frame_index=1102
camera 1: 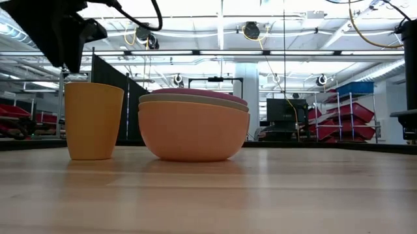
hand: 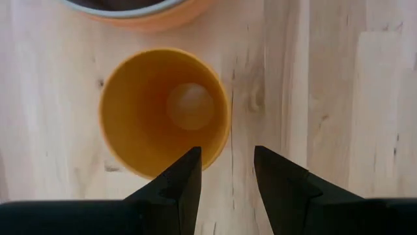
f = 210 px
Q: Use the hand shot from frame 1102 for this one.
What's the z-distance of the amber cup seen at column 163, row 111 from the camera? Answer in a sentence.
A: I'd say 21.3 centimeters.
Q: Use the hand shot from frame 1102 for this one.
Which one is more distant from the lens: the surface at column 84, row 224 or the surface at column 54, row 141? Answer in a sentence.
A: That's the surface at column 54, row 141.
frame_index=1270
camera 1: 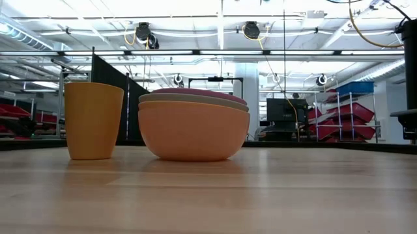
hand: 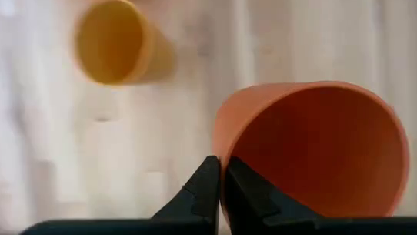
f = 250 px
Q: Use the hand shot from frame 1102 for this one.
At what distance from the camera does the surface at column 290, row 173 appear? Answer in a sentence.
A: It's roughly 7.4 centimeters from the lens.
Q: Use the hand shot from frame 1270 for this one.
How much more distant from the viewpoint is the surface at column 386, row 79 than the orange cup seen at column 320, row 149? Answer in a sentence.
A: I'd say 12.8 centimeters.
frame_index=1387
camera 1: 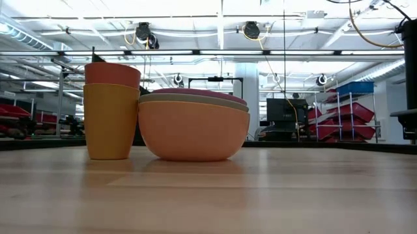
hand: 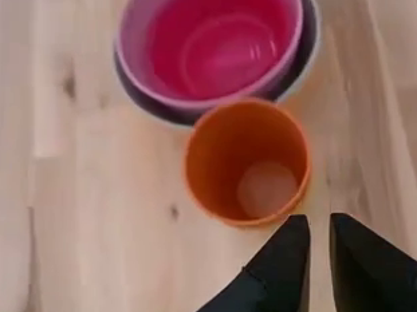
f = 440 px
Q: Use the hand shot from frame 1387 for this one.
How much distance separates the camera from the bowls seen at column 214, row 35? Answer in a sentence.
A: I'd estimate 41.0 centimeters.
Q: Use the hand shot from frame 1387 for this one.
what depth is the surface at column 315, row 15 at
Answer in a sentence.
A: I'd estimate 32.5 centimeters.
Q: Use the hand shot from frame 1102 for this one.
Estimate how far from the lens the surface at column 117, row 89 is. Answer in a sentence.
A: The surface at column 117, row 89 sits about 13.1 centimeters away.
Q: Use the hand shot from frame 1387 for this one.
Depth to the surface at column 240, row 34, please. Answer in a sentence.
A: Its depth is about 40.2 centimeters.
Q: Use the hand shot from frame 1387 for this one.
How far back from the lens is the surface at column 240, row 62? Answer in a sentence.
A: The depth is 39.6 centimeters.
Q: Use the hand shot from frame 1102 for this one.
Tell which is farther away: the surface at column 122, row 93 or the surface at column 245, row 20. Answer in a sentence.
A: The surface at column 245, row 20 is more distant.
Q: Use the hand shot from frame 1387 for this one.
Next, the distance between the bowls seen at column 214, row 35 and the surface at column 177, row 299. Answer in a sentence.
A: I get 24.0 centimeters.
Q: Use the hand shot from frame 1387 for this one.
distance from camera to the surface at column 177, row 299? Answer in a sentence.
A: It's 38.3 centimeters away.
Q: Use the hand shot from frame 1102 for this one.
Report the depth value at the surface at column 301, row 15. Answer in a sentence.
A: It's roughly 20.6 centimeters from the lens.
